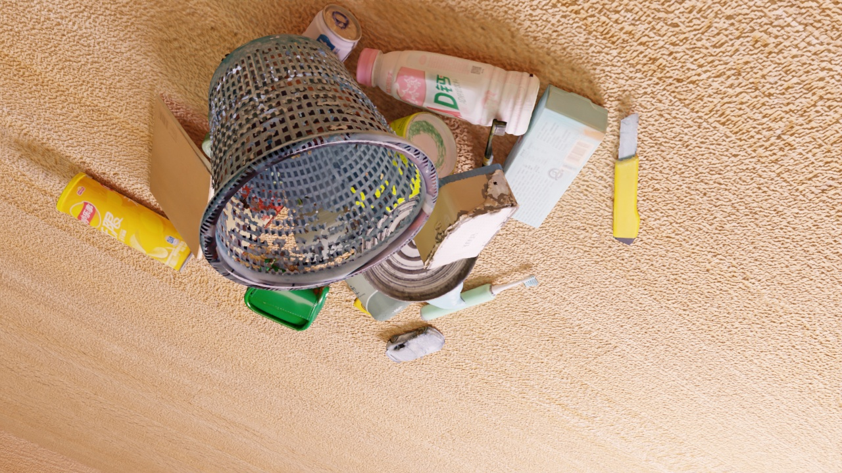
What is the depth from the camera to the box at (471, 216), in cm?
73.6
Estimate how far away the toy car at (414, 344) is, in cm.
109.4
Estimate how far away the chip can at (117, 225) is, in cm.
99.0
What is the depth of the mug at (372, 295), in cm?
89.9
